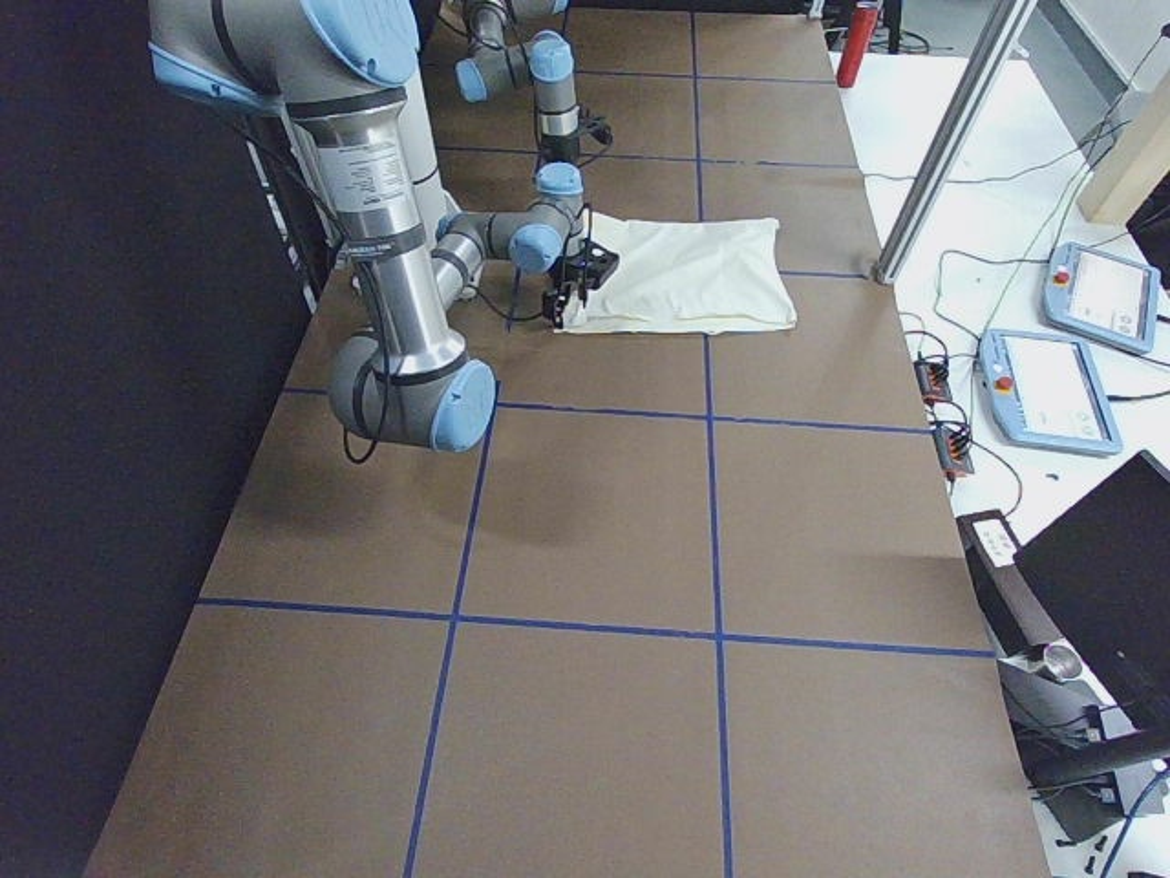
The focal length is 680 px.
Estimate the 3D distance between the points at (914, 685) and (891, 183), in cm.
136.7
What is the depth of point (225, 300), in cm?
113.0
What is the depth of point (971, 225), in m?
1.714
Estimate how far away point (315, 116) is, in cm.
62.5
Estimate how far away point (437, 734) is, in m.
0.929
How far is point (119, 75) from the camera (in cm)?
83.6
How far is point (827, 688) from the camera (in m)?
0.963
